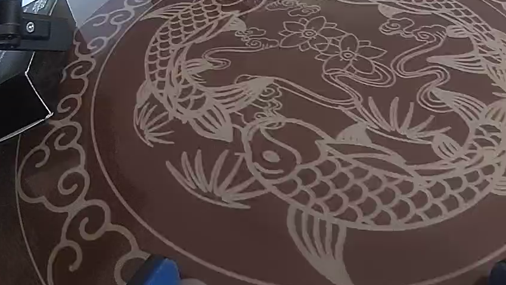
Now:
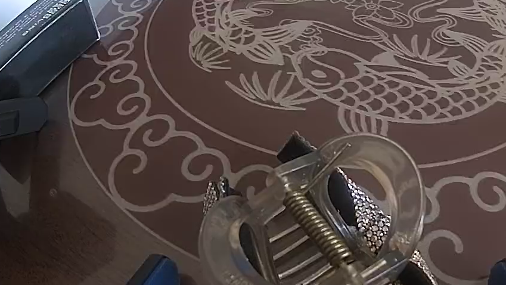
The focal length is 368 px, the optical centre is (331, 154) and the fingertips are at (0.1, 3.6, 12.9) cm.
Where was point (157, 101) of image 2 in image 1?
[96, 180]
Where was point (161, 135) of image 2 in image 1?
[96, 226]
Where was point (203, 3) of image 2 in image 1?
[158, 49]
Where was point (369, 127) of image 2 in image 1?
[322, 236]
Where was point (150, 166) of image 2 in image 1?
[84, 265]
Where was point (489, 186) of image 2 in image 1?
out of view
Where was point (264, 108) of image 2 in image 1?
[204, 203]
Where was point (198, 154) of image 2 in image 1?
[130, 257]
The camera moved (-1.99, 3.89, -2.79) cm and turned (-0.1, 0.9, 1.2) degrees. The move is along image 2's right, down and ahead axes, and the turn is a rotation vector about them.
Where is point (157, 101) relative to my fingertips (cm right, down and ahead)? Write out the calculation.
In image 1: (96, 180)
Lens distortion: too large to triangulate
Depth ≈ 16.0 cm
Right of the camera ≈ -8.3 cm
Down from the camera ≈ -2.6 cm
Offset = (right, down, depth) - fingertips = (-8.3, -2.6, 16.0) - (0.1, 3.6, 12.9) = (-8.4, -6.2, 3.1) cm
If I closed now, would that point be between the fingertips? no
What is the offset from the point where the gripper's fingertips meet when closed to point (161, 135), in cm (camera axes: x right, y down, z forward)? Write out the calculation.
In image 1: (96, 226)
Lens distortion: too large to triangulate
Depth ≈ 14.8 cm
Right of the camera ≈ -7.4 cm
Down from the camera ≈ -0.9 cm
Offset = (right, down, depth) - fingertips = (-7.4, -0.9, 14.8) - (0.1, 3.6, 12.9) = (-7.5, -4.5, 1.9) cm
If I closed now, would that point be between the fingertips? no
